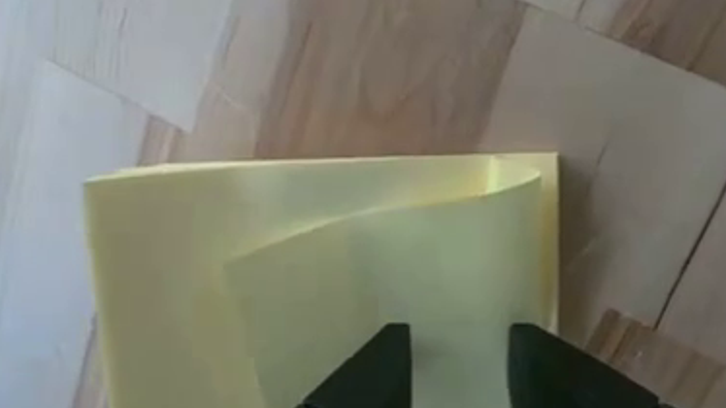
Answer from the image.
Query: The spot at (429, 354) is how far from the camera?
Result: 4.2 in
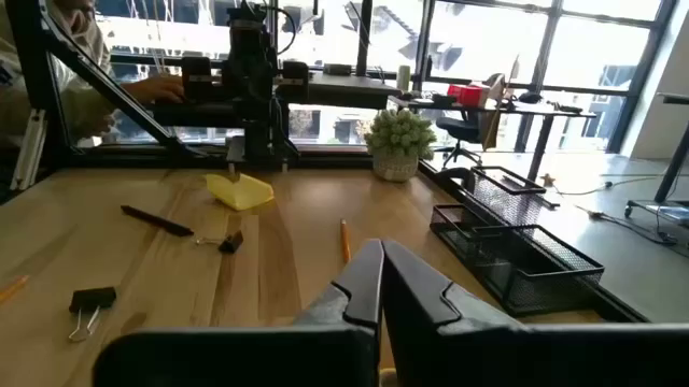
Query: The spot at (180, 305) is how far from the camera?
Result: 13.5 in
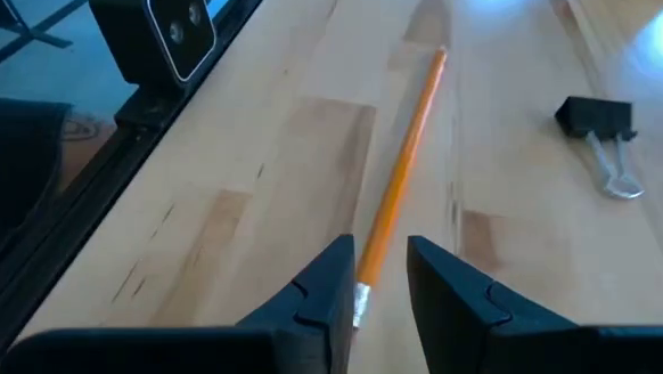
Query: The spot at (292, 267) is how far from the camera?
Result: 5.3 in
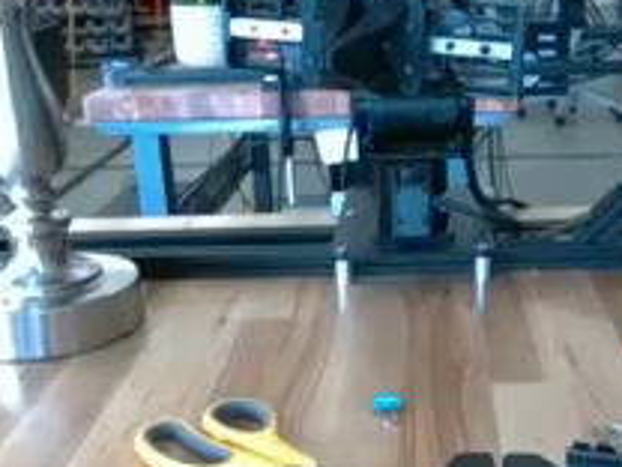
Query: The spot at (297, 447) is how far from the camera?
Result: 19.8 in
